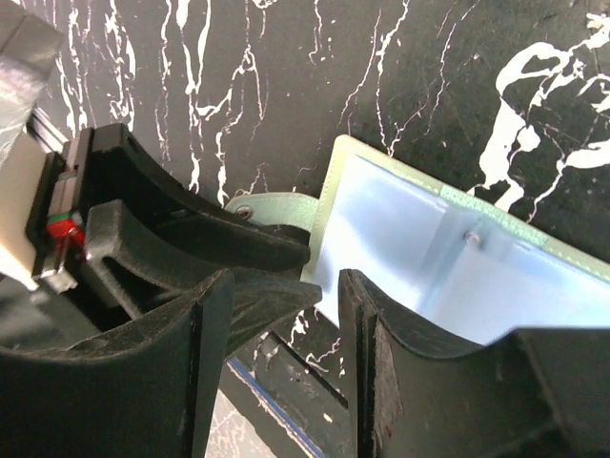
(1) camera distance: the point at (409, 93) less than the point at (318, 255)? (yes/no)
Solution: Yes
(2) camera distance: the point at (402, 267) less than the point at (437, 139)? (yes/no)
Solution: No
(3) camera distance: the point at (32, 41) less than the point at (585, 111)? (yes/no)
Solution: Yes
